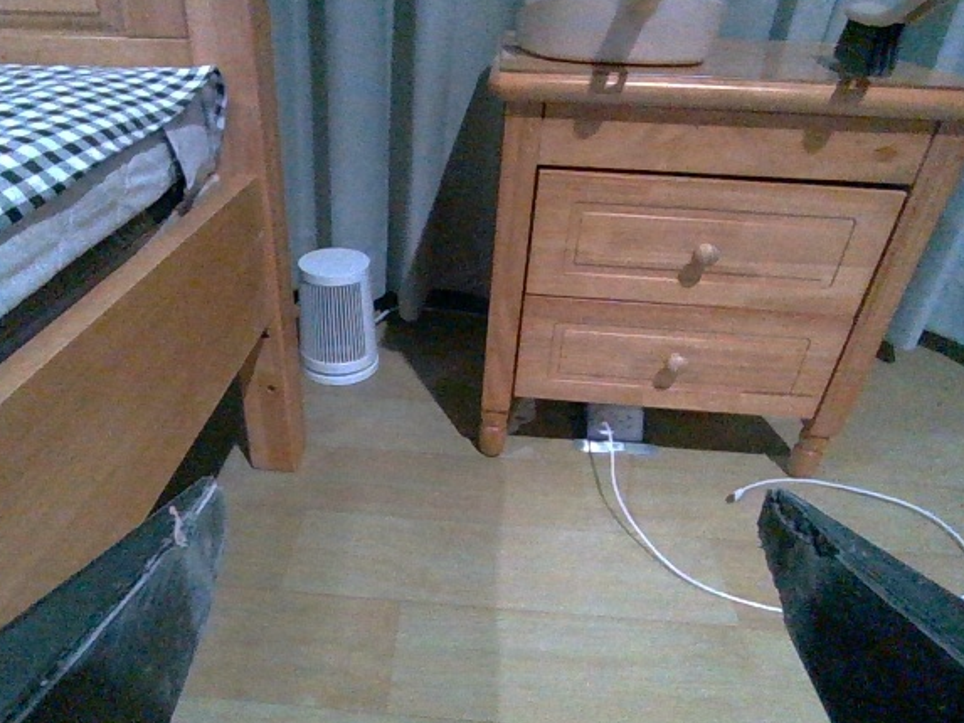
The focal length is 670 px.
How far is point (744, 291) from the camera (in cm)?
76.0
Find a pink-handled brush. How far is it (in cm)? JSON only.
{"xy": [892, 26], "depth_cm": 63.4}
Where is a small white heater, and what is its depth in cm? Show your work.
Pixel: (337, 315)
Endpoints: (335, 247), (340, 383)
Span in the image = sqrt((340 - 335)**2 + (383 - 247)**2) = 136 px
Physical span ~ 20.7 cm
Distance from the camera = focal length * physical span / span in the image = 670 * 20.7 / 136 = 102.0 cm
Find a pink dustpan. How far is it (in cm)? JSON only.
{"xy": [623, 26], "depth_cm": 64.2}
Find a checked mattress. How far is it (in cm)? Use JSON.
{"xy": [12, 140], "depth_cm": 37.9}
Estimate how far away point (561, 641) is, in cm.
67.8
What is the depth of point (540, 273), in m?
0.78
